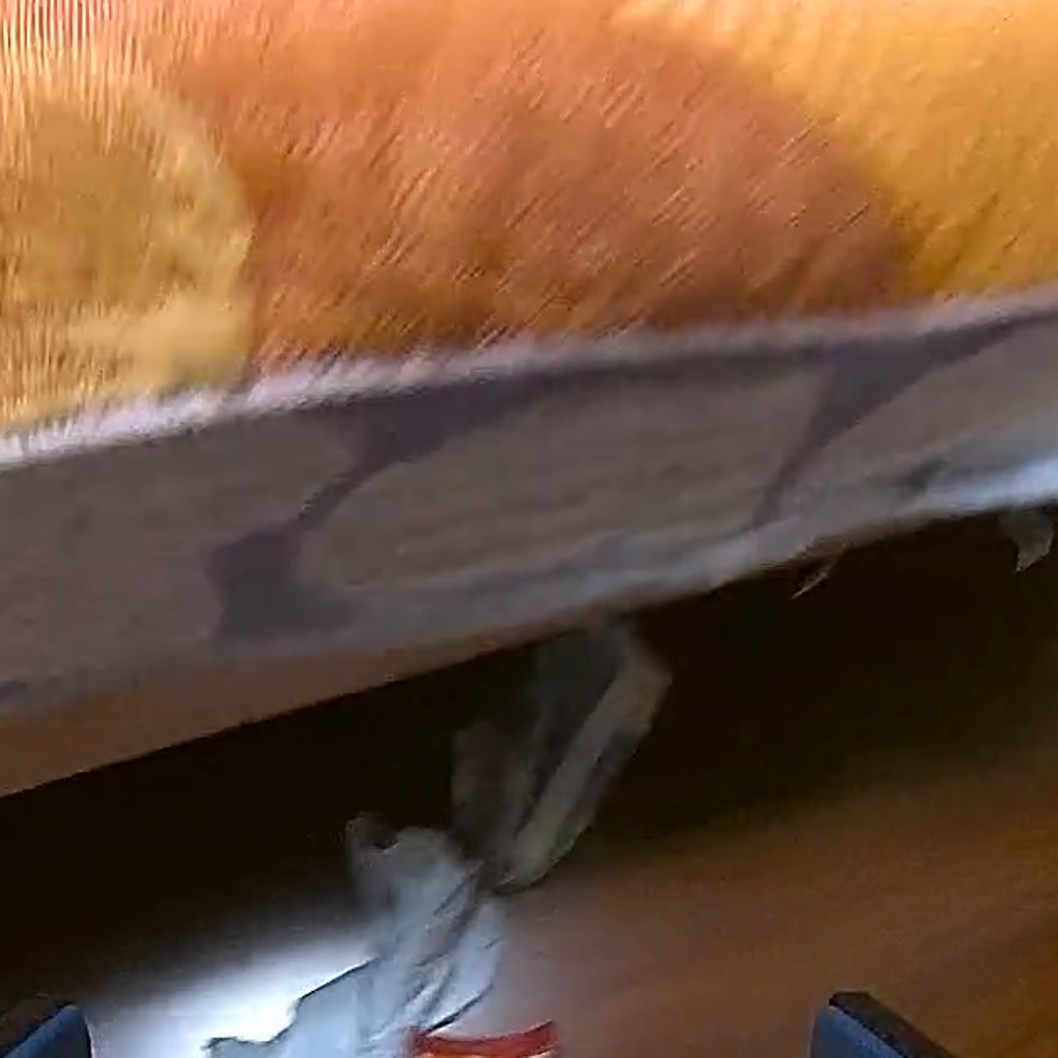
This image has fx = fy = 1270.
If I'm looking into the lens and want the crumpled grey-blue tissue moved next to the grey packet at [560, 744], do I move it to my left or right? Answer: Left.
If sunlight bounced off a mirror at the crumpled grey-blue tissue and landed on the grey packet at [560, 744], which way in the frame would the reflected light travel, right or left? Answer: Right.
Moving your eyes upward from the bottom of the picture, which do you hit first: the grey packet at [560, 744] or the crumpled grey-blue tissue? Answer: The crumpled grey-blue tissue.
